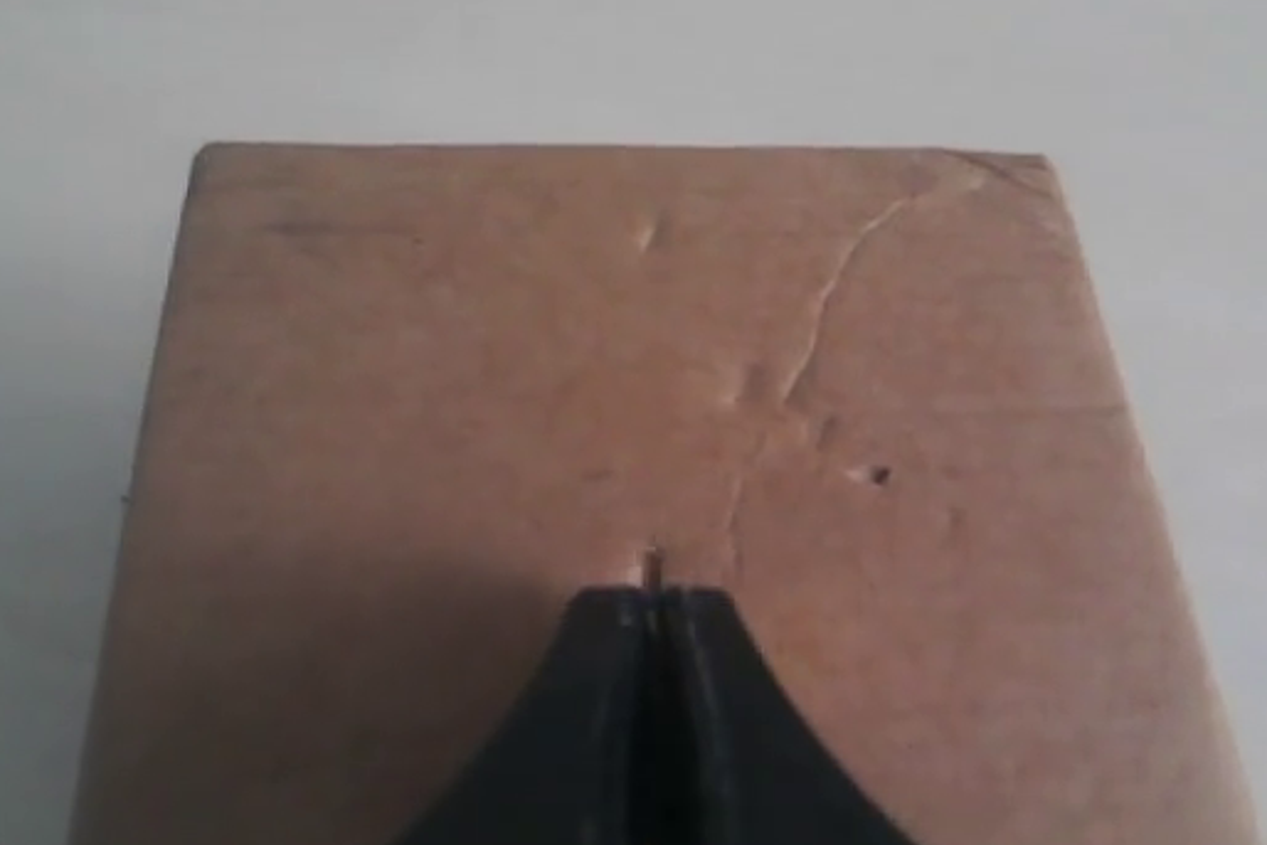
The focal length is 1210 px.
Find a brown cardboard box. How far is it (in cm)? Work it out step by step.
Location: (454, 378)
Opposite edges: (119, 572), (1174, 572)
Span in pixels = 1174 - 119 = 1055 px
Real span ≈ 13.1 cm
Depth = focal length × real span / span in pixels = 1210 × 13.1 / 1055 = 15.0 cm
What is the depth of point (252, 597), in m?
0.14
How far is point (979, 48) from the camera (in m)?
0.36
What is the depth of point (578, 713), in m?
0.09
